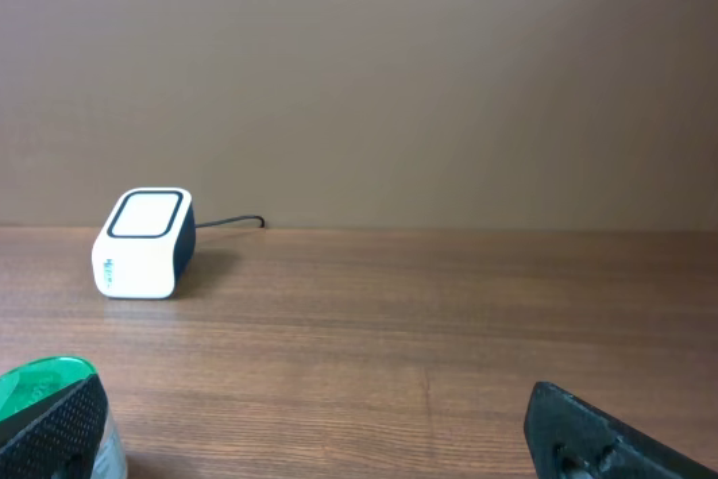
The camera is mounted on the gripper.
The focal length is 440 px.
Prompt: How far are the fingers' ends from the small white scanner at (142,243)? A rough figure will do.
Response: About 41 centimeters.

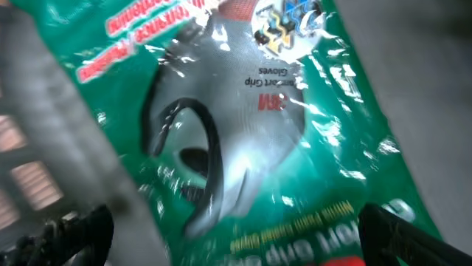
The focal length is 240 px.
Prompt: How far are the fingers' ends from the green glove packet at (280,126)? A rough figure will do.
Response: About 5 centimeters.

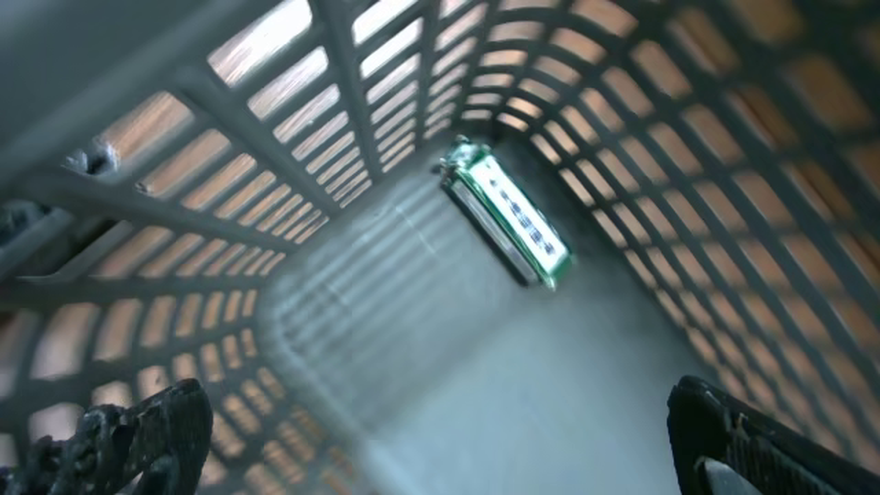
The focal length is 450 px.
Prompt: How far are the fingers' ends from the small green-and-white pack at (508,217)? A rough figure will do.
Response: About 20 centimeters.

